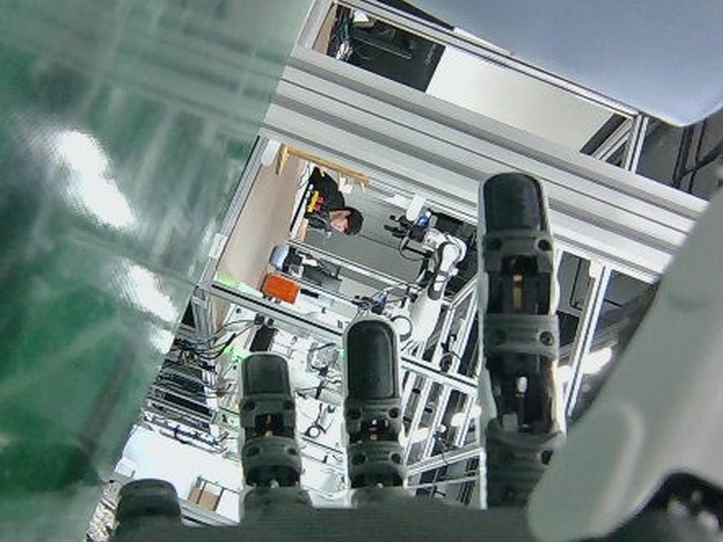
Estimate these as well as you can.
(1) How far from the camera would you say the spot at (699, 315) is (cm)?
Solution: 7.3
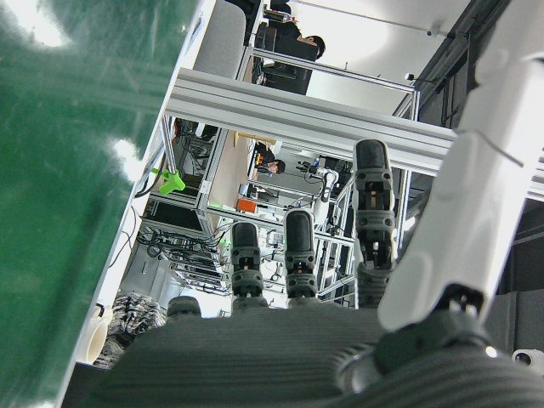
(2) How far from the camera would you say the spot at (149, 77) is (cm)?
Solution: 25.1
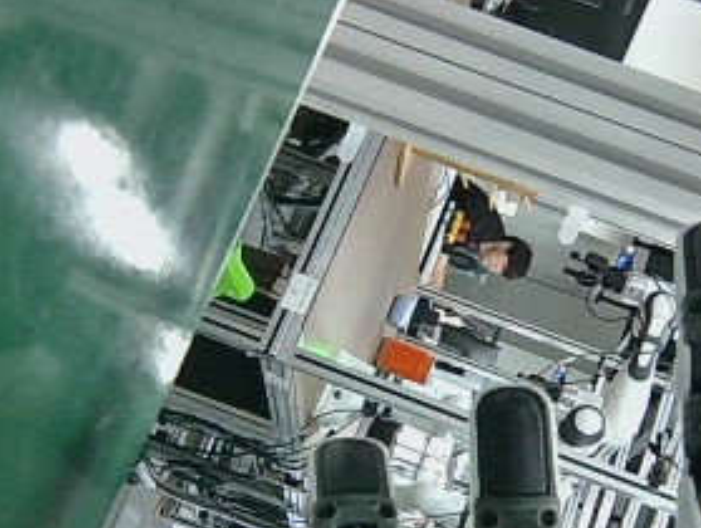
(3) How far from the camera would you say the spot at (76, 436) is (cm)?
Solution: 21.8
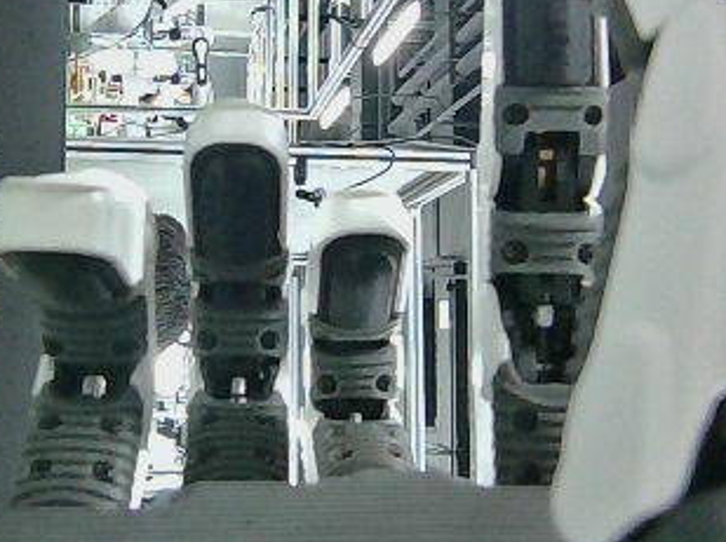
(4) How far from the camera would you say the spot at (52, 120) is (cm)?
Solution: 63.3
